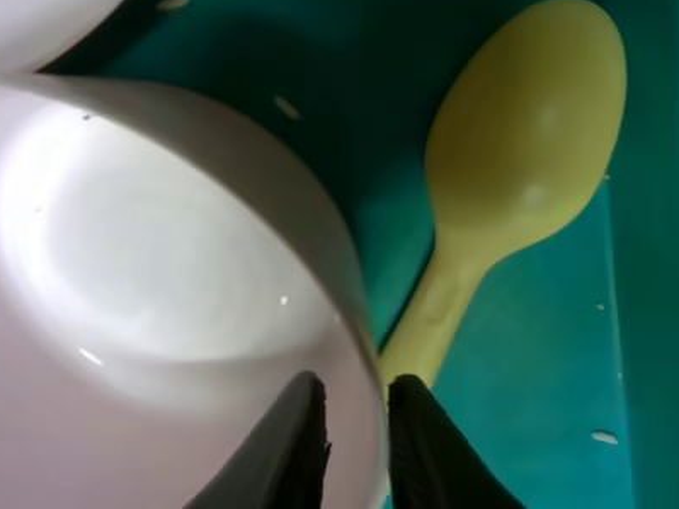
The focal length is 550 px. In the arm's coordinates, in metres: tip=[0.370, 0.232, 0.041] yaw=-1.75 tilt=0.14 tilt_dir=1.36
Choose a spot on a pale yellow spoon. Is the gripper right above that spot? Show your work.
Pale yellow spoon: pixel (516, 176)
Going straight down, the gripper lands at: (376, 281)
Gap right in the picture ≈ 0.027 m
Gap up in the picture ≈ 0.031 m
Picture right, in the arm's axes = (cos(yaw), sin(yaw)) = (cos(-1.75), sin(-1.75)) = (-0.178, -0.984)
Picture up, in the arm's axes = (-sin(yaw), cos(yaw)) = (0.984, -0.178)
Move = gap right · picture right + gap up · picture up = 0.027 · (-0.178, -0.984) + 0.031 · (0.984, -0.178) = (0.026, -0.032) m
Target = tip + move = (0.370, 0.232) + (0.026, -0.032) = (0.396, 0.200) m
Length of the move = √(0.026² + (-0.032)²) = 0.041 m
Lined up (within 0.02 m)? 0.041 ≥ 0.02, so no
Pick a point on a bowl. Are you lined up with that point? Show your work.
Bowl: pixel (70, 271)
Going straight down, the gripper lands at: (376, 281)
Gap right in the picture ≈ -0.073 m
Gap up in the picture ≈ 0.001 m
Picture right, in the arm's axes = (cos(yaw), sin(yaw)) = (cos(-1.75), sin(-1.75)) = (-0.178, -0.984)
Picture up, in the arm's axes = (-sin(yaw), cos(yaw)) = (0.984, -0.178)
Move = gap right · picture right + gap up · picture up = -0.073 · (-0.178, -0.984) + 0.001 · (0.984, -0.178) = (0.014, 0.072) m
Target = tip + move = (0.370, 0.232) + (0.014, 0.072) = (0.384, 0.304) m
Length of the move = √(0.014² + 0.072²) = 0.073 m
Lined up (within 0.02 m)? 0.073 ≥ 0.02, so no
